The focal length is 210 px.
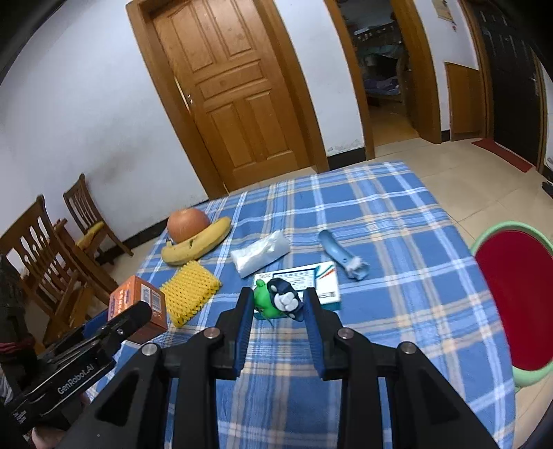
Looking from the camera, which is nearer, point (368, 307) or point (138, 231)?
point (368, 307)

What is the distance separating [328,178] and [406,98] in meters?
3.141

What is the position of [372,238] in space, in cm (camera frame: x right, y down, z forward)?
(11.8, -0.3, 24.5)

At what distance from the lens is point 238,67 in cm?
120.1

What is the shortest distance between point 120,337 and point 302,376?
0.492ft

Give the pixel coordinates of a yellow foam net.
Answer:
(190, 292)

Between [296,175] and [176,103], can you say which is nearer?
[176,103]

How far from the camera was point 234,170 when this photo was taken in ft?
5.712

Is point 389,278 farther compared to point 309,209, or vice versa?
point 309,209

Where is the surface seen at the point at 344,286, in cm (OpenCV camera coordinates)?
(7.1, 4.9, 21.1)

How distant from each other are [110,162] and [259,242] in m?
1.770

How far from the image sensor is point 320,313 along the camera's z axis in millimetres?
93

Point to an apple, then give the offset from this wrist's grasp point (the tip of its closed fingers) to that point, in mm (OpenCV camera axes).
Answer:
(188, 224), offset (-147, -62, 198)

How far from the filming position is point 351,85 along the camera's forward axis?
118.6 cm

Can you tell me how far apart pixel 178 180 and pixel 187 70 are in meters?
0.927

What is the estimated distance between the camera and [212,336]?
2.95 inches

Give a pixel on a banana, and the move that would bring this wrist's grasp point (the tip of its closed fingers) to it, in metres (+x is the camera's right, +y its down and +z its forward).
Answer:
[196,246], offset (-0.125, -0.028, 0.180)

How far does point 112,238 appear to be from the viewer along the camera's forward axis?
4.837 ft

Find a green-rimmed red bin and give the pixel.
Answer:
[514, 300]

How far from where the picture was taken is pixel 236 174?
175.9 cm

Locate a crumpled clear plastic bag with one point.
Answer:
(261, 254)

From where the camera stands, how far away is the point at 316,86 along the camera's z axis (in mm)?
1186
